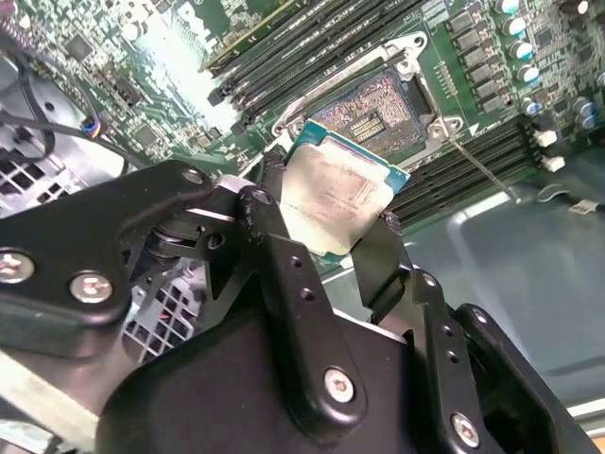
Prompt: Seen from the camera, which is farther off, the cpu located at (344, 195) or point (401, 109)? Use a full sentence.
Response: Seen from the camera, of the cpu located at (344, 195) and point (401, 109) the further one is point (401, 109).

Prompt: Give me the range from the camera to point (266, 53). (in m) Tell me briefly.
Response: Point (266, 53) sits 0.207 m from the camera.

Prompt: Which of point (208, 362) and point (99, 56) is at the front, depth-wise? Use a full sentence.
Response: Looking at point (208, 362) and point (99, 56), the camera sits closer to point (208, 362).

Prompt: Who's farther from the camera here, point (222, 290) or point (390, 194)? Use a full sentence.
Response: Of point (222, 290) and point (390, 194), the more remote from the camera is point (390, 194).

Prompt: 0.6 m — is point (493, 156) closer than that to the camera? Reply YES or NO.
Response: YES

